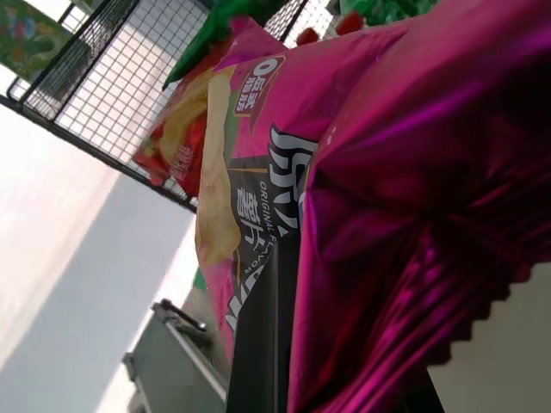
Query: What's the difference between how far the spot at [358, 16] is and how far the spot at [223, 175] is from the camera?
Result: 21.2 cm
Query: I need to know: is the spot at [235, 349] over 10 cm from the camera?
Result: No
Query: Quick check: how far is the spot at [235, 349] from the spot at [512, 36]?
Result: 7.1 cm
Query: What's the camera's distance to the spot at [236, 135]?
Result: 11.6 cm
